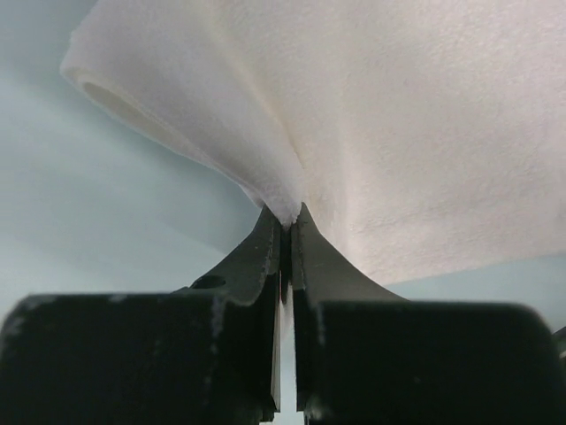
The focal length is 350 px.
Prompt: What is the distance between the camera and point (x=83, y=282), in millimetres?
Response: approx. 214 mm

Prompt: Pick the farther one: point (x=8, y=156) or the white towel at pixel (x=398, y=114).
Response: point (x=8, y=156)

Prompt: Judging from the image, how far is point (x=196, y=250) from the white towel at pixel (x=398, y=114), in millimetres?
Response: approx. 131 mm

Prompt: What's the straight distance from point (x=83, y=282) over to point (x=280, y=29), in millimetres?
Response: approx. 187 mm

